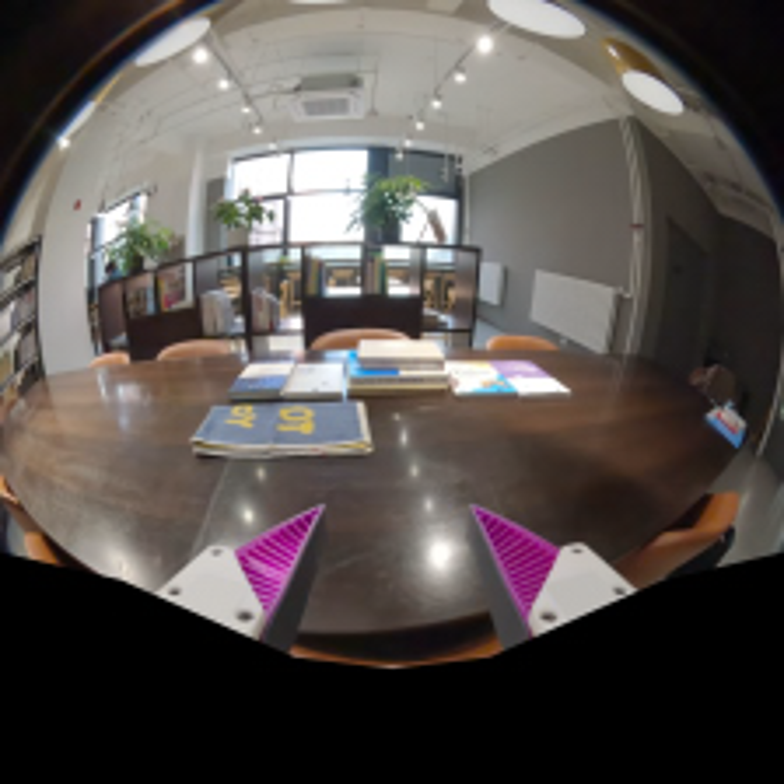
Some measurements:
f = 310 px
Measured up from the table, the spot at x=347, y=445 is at 16 mm.
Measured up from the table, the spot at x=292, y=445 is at 17 mm.
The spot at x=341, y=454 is 0 mm above the table.
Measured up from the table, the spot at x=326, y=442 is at 17 mm.
